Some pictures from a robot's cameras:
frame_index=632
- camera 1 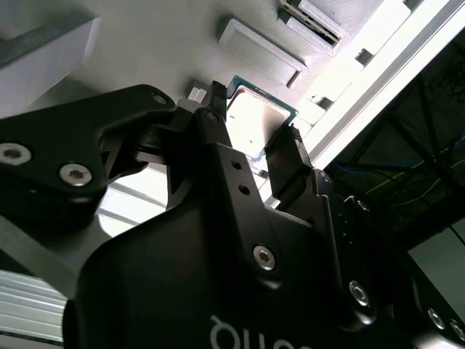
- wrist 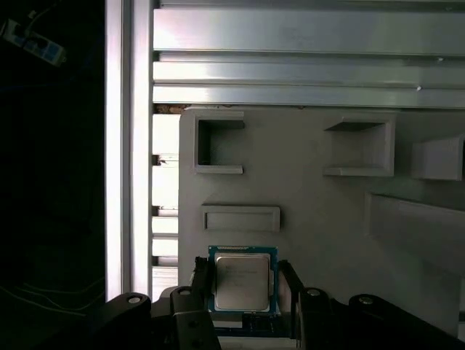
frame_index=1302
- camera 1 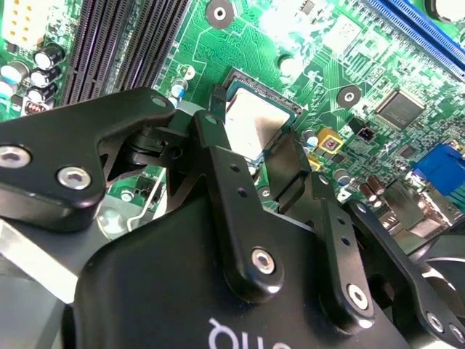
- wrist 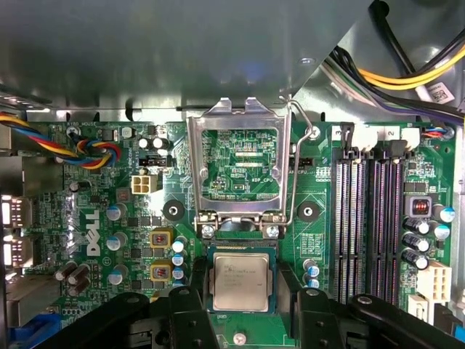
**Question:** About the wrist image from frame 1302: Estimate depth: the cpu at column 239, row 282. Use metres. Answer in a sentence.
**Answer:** The distance from the camera to the cpu at column 239, row 282 comes out to 0.154 meters.

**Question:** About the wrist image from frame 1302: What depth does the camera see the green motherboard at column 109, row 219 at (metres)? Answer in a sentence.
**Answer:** The z-distance from the camera to the green motherboard at column 109, row 219 is 0.153 meters.

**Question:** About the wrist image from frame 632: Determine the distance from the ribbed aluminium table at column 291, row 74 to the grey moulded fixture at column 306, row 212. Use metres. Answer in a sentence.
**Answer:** The actual distance between the ribbed aluminium table at column 291, row 74 and the grey moulded fixture at column 306, row 212 is close to 0.106 meters.

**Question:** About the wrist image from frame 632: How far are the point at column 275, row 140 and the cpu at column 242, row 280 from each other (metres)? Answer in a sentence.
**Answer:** The actual distance between the point at column 275, row 140 and the cpu at column 242, row 280 is close to 0.107 meters.

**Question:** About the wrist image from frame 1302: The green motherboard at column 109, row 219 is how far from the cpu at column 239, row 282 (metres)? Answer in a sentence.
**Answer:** A string stretched from the cpu at column 239, row 282 to the green motherboard at column 109, row 219 would measure 0.078 meters.

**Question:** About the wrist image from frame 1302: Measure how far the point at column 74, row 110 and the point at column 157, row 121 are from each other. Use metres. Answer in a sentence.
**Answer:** The straight-line distance between the point at column 74, row 110 and the point at column 157, row 121 is 0.050 meters.

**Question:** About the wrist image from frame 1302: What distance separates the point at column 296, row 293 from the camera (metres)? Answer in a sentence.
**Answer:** The point at column 296, row 293 lies at roughly 0.114 meters from the camera.

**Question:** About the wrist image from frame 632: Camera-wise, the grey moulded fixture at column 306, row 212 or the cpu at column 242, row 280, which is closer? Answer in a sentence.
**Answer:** Comparing the grey moulded fixture at column 306, row 212 and the cpu at column 242, row 280, the smaller distance from the camera belongs to the cpu.

